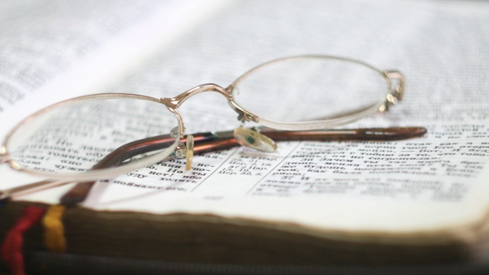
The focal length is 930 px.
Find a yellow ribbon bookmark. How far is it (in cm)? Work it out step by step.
Pixel: (54, 229)
Endpoints: (54, 205), (55, 251)
Size in pixels = sqrt((55 - 54)**2 + (251 - 205)**2) = 46 px
Physical size ~ 1.2 cm
Distance from the camera = focal length * physical size / size in pixels = 930 * 1.2 / 46 = 24.3 cm
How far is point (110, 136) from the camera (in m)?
0.291
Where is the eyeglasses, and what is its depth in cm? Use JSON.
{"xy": [161, 124], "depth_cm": 30.1}
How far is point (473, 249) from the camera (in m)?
0.221
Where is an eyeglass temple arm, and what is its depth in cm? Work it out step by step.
Pixel: (231, 142)
Endpoints: (60, 200), (425, 129)
Size in pixels = sqrt((425 - 60)**2 + (200 - 129)**2) = 372 px
Physical size ~ 11.3 cm
Distance from the camera = focal length * physical size / size in pixels = 930 * 11.3 / 372 = 28.2 cm
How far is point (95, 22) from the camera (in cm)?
36.7
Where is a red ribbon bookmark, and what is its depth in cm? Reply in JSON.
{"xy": [15, 260], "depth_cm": 24.8}
